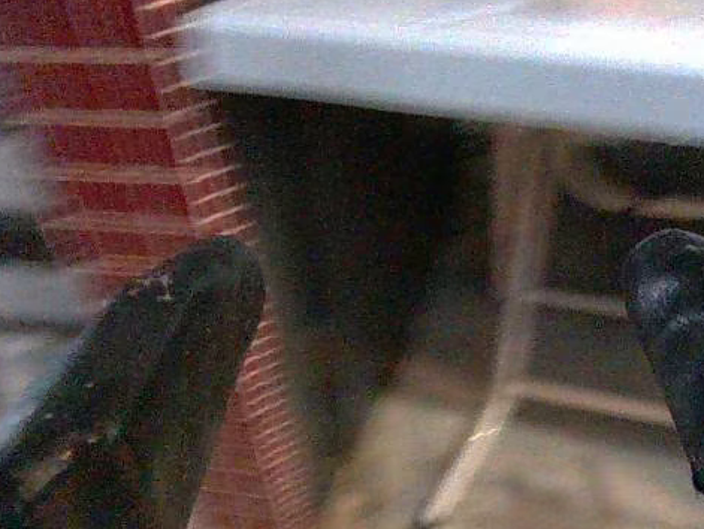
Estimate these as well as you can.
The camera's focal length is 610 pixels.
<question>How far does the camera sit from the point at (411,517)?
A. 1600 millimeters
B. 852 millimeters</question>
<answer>B.</answer>
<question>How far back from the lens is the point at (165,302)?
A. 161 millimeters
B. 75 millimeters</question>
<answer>B.</answer>
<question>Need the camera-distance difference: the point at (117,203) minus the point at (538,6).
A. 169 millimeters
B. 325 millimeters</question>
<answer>A.</answer>
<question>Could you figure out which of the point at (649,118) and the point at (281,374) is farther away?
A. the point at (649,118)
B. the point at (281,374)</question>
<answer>B.</answer>
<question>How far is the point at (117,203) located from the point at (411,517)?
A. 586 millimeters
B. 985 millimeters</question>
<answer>A.</answer>
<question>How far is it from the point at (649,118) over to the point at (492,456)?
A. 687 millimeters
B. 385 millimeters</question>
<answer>A.</answer>
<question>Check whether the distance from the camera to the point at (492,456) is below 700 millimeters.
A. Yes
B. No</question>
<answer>B.</answer>
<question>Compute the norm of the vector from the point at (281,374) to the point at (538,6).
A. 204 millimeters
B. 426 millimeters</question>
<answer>B.</answer>
